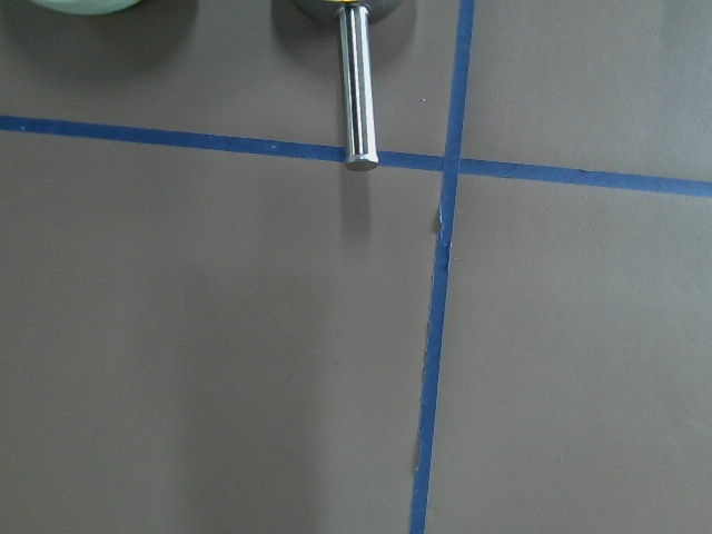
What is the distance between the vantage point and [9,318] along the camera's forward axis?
0.342m

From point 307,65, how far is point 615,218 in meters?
0.228

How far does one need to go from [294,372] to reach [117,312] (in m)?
0.124

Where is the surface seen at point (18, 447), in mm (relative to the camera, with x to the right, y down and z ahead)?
(-225, 121, 339)

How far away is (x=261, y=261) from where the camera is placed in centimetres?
34.1

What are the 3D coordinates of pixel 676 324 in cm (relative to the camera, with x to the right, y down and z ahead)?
(20.9, 3.9, 33.6)

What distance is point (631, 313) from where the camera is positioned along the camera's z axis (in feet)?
1.103

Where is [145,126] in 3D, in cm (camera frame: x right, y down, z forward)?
(-14.2, -9.3, 34.5)

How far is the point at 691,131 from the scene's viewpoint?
34.0cm

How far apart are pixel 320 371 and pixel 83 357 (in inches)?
6.20

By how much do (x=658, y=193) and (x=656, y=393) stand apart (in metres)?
0.131

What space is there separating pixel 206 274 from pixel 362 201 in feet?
0.373

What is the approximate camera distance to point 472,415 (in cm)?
33.5

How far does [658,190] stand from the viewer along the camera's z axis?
33.9 centimetres

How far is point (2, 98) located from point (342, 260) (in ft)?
0.838

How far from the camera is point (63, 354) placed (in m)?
0.341

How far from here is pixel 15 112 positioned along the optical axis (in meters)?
0.346

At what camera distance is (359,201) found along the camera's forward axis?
0.341m
